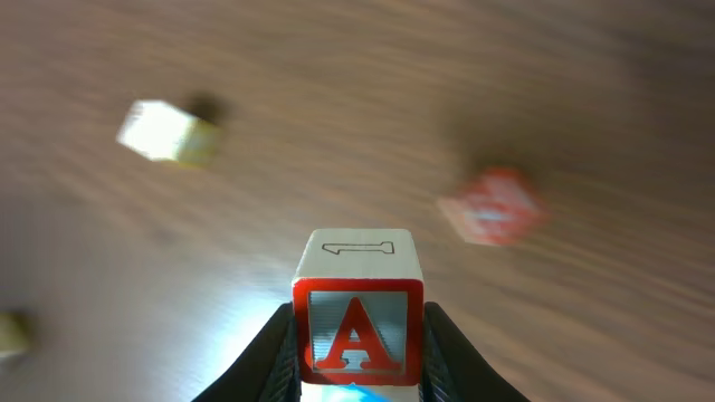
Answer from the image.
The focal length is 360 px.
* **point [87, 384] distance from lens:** 0.245m
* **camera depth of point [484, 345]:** 0.203m
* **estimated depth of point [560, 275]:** 0.198m
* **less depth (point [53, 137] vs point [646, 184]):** point [646, 184]
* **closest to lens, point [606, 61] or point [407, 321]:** point [407, 321]
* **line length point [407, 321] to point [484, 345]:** 0.147m
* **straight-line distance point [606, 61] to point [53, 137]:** 0.371m
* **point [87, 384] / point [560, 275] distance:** 0.311m
